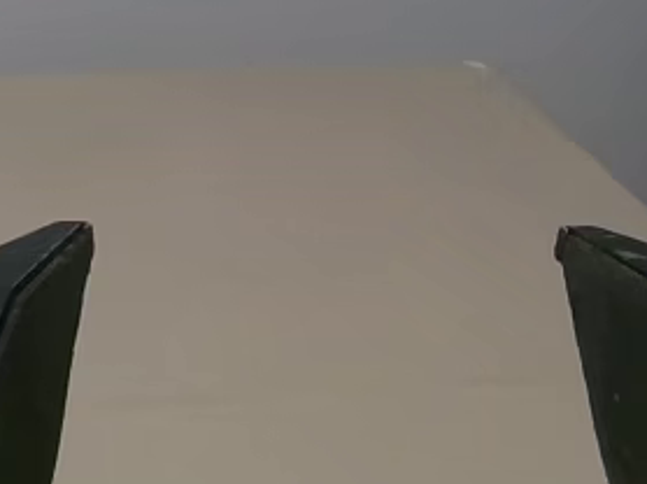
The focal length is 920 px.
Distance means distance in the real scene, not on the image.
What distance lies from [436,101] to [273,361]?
49.1cm

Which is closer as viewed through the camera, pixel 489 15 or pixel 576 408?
pixel 576 408

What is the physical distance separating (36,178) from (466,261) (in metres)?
0.35

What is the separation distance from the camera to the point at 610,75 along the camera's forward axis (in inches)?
60.77

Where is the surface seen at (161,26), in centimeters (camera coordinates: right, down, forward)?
(-24.8, -33.0, 137.1)

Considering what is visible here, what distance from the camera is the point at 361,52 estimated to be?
4.745 ft

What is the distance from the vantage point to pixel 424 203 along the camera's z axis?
0.71 m

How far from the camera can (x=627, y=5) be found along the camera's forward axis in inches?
58.65

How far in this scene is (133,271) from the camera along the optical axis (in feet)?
1.94

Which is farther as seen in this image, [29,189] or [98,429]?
[29,189]

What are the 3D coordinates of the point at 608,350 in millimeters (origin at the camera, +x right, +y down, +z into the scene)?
(34, 13, 115)

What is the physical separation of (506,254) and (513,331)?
0.10 metres

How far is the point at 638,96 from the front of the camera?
5.153 feet

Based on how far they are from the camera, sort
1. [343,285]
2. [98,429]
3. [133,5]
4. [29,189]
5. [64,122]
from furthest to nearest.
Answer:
[133,5] > [64,122] > [29,189] > [343,285] > [98,429]

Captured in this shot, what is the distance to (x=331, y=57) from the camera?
4.730 ft

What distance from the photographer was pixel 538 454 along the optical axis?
451mm

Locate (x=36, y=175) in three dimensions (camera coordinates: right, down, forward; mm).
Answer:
(-235, -54, 731)

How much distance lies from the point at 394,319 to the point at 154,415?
160 millimetres

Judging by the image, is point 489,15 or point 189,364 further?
point 489,15

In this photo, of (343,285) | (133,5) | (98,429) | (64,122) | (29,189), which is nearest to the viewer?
(98,429)

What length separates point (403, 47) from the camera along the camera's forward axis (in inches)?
57.31

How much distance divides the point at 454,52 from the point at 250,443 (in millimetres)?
1131

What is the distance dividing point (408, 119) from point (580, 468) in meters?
0.49
